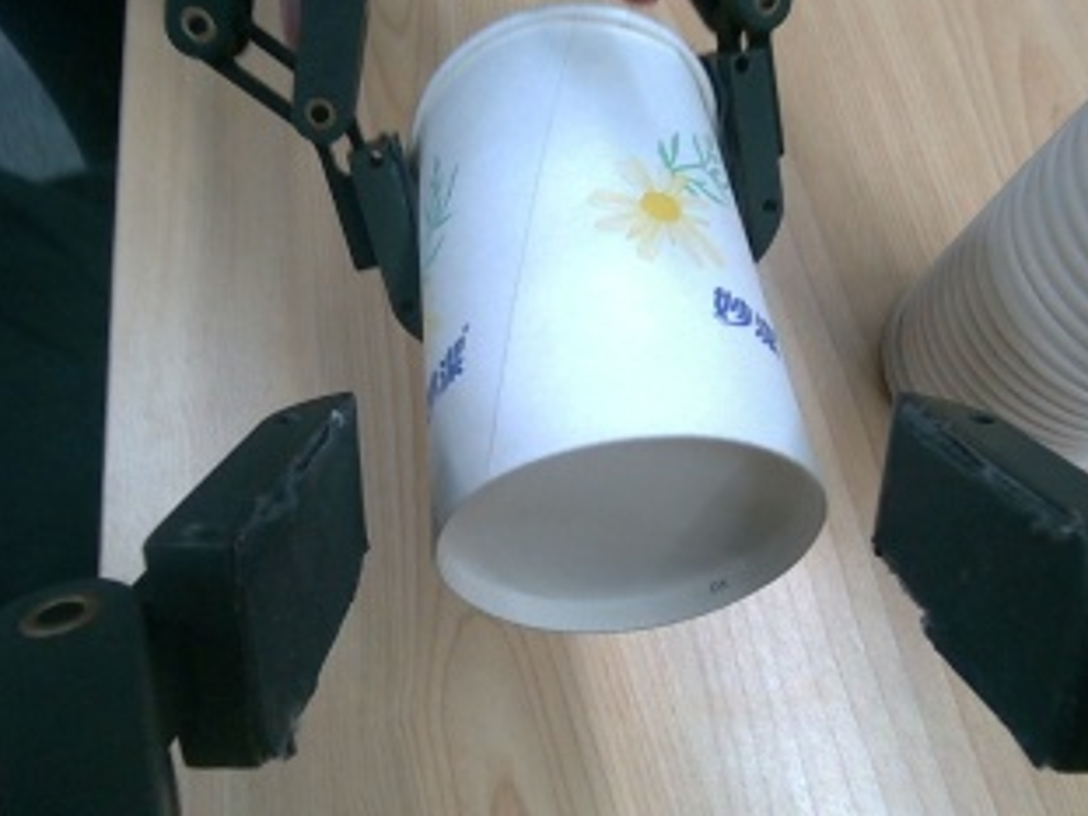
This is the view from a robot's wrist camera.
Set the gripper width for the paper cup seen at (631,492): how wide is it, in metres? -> Approximately 0.048 metres
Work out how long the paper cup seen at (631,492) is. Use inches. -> Approximately 4.0 inches
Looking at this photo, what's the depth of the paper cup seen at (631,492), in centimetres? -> Approximately 9.6 centimetres
